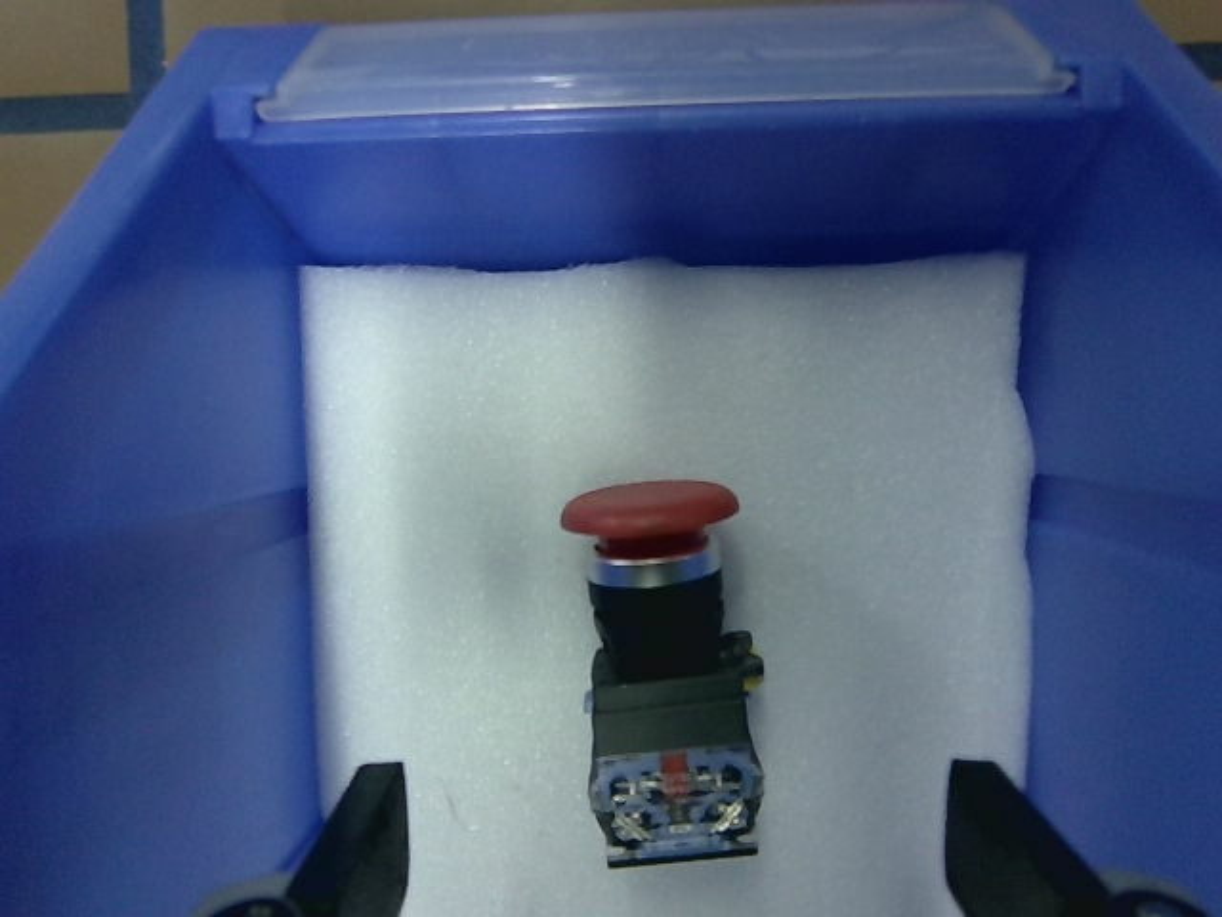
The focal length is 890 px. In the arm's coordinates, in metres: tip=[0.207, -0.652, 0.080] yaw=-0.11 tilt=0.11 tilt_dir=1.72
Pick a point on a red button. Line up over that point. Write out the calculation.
Red button: pixel (659, 667)
Where the gripper would land: (679, 734)
Offset right in the picture ≈ -0.004 m
Offset up in the picture ≈ 0.014 m
Picture right, in the arm's axes = (cos(yaw), sin(yaw)) = (cos(-0.11), sin(-0.11)) = (0.994, -0.110)
Picture up, in the arm's axes = (-sin(yaw), cos(yaw)) = (0.110, 0.994)
Move = offset right × picture right + offset up × picture up = -0.004 × (0.994, -0.110) + 0.014 × (0.110, 0.994) = (-0.002, 0.014) m
Target = tip + move = (0.207, -0.652) + (-0.002, 0.014) = (0.205, -0.638) m
Distance to move = √((-0.002)² + 0.014²) = 0.014 m
Lined up already (within 0.02 m)? 0.014 < 0.02, so yes
